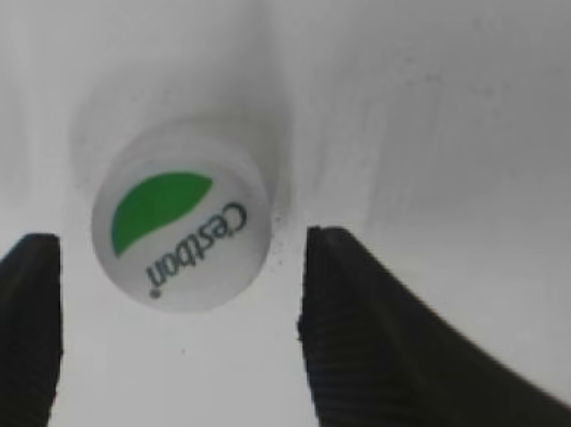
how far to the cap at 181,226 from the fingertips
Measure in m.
about 0.012 m
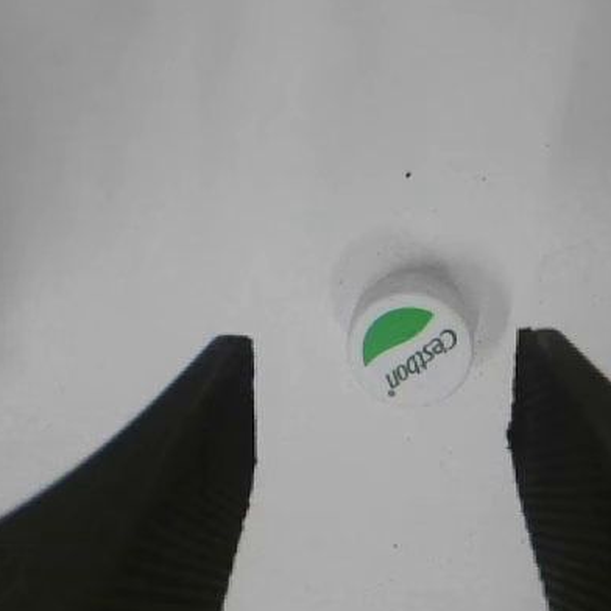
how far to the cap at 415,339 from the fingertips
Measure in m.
about 0.060 m
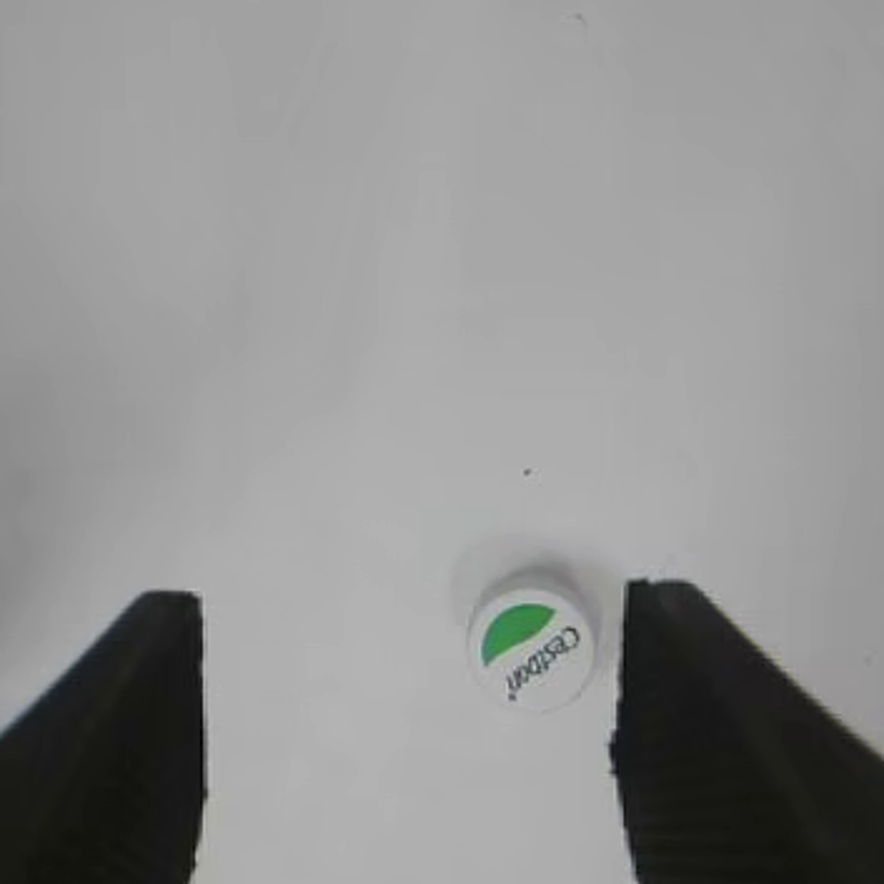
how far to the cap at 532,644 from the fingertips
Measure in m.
about 0.173 m
